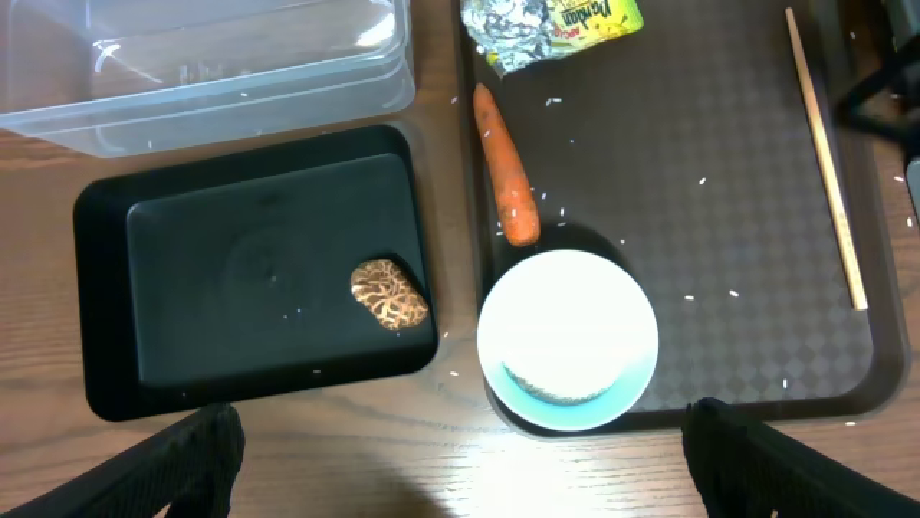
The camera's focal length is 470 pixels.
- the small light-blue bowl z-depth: 0.35 metres
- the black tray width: 0.27 metres
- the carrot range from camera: 0.35 metres
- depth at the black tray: 0.38 metres
